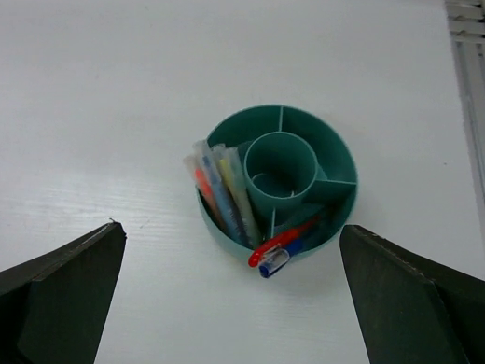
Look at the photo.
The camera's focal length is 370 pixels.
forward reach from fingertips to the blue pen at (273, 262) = 5.2 cm
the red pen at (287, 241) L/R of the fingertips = right
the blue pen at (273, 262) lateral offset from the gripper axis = 3.2 cm to the right
